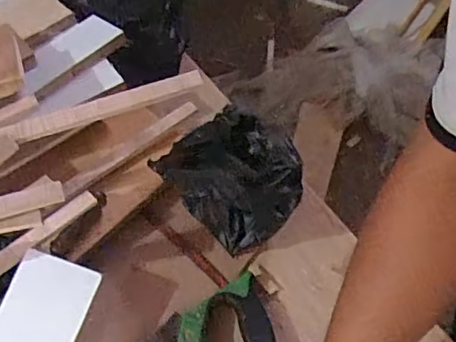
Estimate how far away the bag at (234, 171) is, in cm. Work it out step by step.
Edge pixels: (197, 127), (283, 225)
True size ≈ 16.1 cm
Apparent size = √((283 − 197)² + (225 − 127)²) = 130 px
Focal length ≈ 560 px
Distance = focal length × true size ÷ apparent size = 560 × 16.1 ÷ 130 = 69.4 cm
